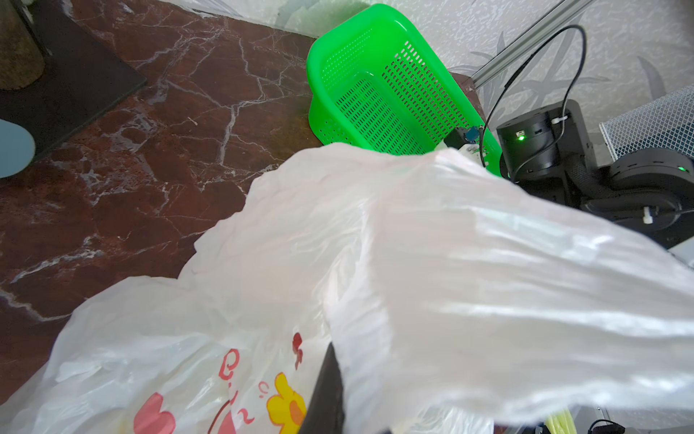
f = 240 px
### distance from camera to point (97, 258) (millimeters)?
223 millimeters

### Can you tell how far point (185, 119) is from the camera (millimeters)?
290 millimeters

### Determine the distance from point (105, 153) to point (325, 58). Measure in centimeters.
25.9 centimeters

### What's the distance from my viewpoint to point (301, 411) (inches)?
5.4 inches

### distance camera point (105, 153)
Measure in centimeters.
24.5 centimeters

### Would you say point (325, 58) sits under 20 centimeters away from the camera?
no

